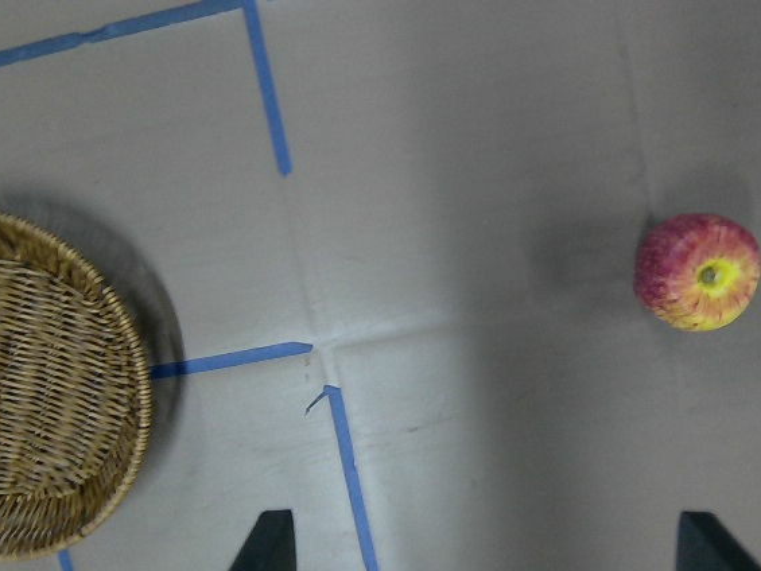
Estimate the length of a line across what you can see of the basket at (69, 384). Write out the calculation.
Actual size ≈ 20.3 cm
Edge pixels: (69, 247), (69, 544)
Size in pixels = 544 - 247 = 297 px
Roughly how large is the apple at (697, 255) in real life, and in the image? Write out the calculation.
Actual size ≈ 6.7 cm
Edge pixels: (697, 214), (697, 330)
Size in pixels = 330 - 214 = 116 px
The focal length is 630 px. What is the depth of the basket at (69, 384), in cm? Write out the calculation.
Distance = focal length × actual size / size in pixels = 630 × 20.3 / 297 = 43.1 cm
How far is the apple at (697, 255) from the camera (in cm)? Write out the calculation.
Distance = focal length × actual size / size in pixels = 630 × 6.7 / 116 = 36.4 cm
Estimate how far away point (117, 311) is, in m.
0.40
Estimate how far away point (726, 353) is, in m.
0.42
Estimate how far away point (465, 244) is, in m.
0.42
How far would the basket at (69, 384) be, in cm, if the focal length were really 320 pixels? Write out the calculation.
Distance = focal length × actual size / size in pixels = 320 × 20.3 / 297 = 21.9 cm
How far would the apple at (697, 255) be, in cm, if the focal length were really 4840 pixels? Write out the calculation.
Distance = focal length × actual size / size in pixels = 4840 × 6.7 / 116 = 279.6 cm
